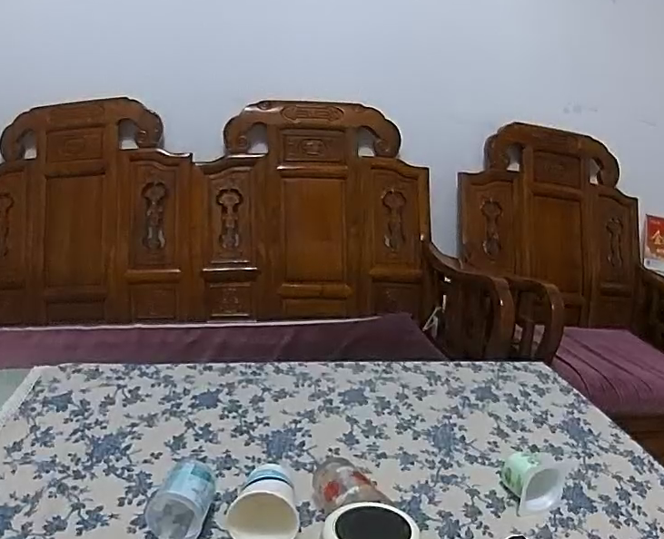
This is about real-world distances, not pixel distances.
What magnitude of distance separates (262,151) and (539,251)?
93.1cm

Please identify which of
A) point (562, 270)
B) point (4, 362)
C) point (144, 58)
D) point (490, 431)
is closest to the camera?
point (490, 431)

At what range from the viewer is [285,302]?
1.634 meters

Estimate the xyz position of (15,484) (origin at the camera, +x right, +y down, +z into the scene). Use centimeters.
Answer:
(-38.1, 24.7, 55.7)

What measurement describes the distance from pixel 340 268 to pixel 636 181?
1154 mm

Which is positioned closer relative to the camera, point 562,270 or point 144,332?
point 144,332

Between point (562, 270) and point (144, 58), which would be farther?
point (562, 270)

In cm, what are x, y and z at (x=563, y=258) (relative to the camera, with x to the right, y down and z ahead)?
(77.4, -6.6, 176.5)

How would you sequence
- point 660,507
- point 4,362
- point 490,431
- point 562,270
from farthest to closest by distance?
point 562,270 > point 4,362 > point 490,431 > point 660,507

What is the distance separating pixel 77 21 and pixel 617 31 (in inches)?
72.05

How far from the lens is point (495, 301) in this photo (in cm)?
115.4

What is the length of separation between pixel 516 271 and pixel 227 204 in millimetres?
925

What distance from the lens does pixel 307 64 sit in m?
1.651

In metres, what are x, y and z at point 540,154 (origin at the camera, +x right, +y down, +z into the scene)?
(0.690, -0.404, 1.752)

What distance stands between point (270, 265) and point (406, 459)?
3.339 ft

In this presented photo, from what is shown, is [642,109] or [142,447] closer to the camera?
[142,447]

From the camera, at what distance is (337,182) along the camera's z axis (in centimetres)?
167.4

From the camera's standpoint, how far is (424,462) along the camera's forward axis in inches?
27.03

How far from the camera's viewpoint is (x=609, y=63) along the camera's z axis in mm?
1759

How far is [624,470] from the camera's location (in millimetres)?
680

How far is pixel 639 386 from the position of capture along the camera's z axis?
47.76 inches

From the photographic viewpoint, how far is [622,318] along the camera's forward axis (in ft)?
5.814

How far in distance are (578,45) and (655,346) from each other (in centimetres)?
105.2
